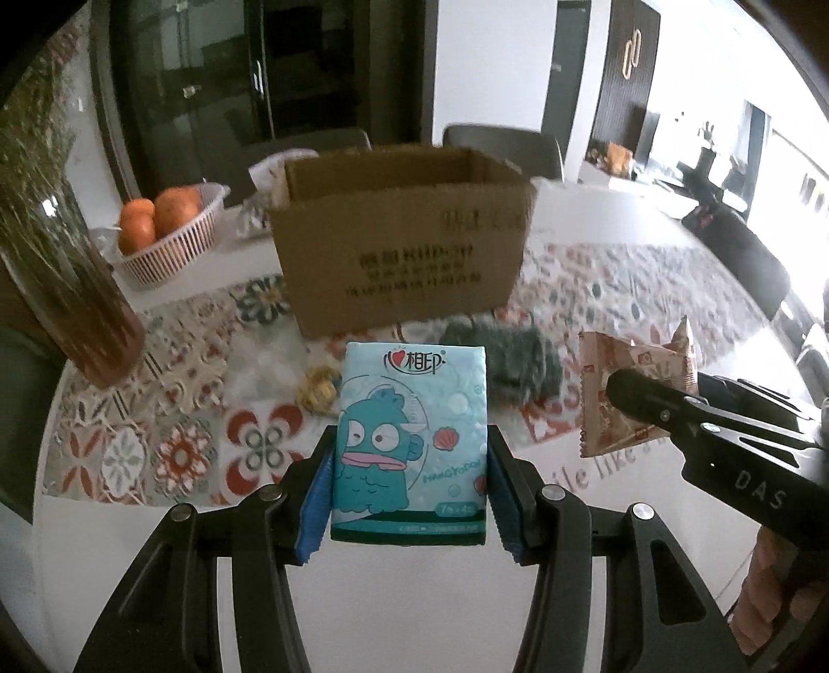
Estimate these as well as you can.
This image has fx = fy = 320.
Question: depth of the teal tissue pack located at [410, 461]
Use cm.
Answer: Measured from the camera, the teal tissue pack located at [410, 461] is 9.7 centimeters away.

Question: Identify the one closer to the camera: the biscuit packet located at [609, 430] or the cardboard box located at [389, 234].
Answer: Between the biscuit packet located at [609, 430] and the cardboard box located at [389, 234], the one that comes first in depth is the biscuit packet.

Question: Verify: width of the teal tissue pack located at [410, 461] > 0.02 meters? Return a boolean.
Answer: true

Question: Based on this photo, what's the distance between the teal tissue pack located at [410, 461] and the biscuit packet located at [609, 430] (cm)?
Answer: A string stretched from the teal tissue pack located at [410, 461] to the biscuit packet located at [609, 430] would measure 10.0 centimeters.

